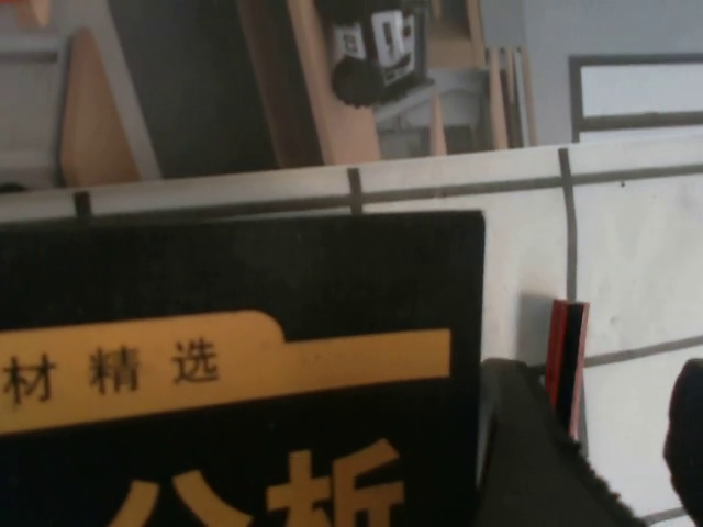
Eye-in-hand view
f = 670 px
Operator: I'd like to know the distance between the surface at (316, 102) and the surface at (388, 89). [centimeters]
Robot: 1.6 centimetres
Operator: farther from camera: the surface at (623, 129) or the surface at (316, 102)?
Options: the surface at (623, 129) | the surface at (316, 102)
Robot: the surface at (623, 129)
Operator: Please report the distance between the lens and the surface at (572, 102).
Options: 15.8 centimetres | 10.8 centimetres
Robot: 15.8 centimetres
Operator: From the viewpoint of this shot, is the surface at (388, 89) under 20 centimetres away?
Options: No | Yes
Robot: Yes
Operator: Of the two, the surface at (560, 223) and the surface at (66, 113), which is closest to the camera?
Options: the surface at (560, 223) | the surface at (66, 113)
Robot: the surface at (66, 113)
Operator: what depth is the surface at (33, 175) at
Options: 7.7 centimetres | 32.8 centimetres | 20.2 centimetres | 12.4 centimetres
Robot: 12.4 centimetres
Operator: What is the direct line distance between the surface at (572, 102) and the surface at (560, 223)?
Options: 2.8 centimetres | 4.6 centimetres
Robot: 2.8 centimetres
